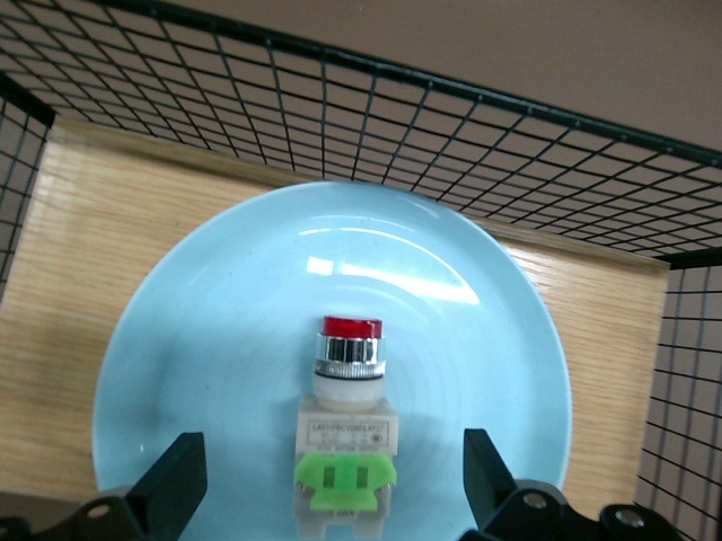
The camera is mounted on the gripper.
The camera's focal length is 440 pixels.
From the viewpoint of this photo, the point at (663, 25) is 39.6 centimetres away.
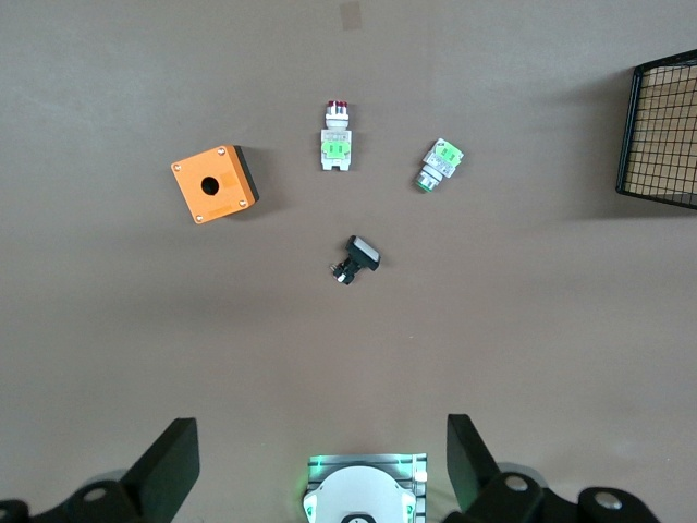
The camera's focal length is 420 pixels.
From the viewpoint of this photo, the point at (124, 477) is 11.4 centimetres away.
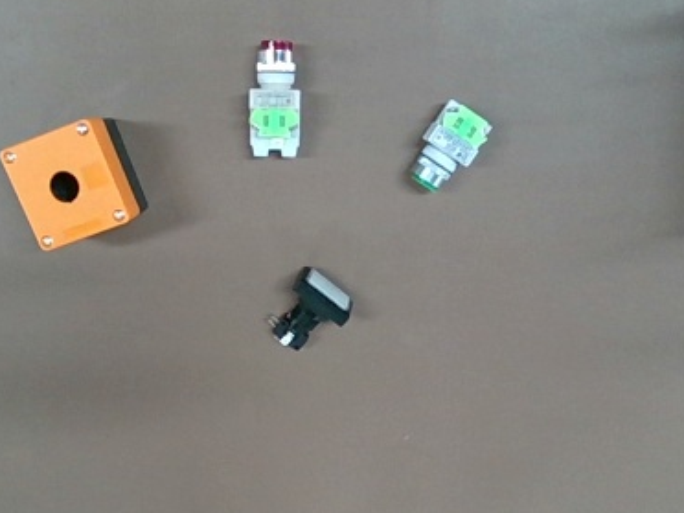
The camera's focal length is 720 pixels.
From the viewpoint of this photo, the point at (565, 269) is 59.3 centimetres away.
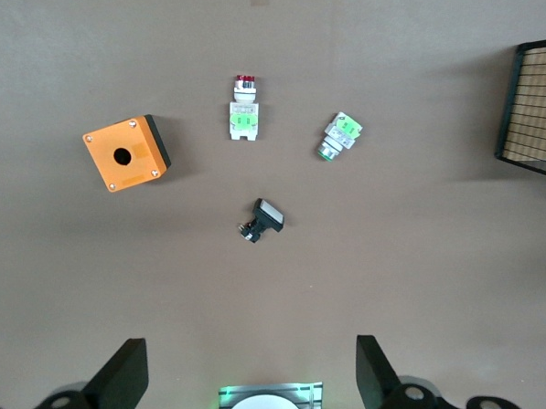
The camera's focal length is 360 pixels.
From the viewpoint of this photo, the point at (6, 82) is 46.2 centimetres away.
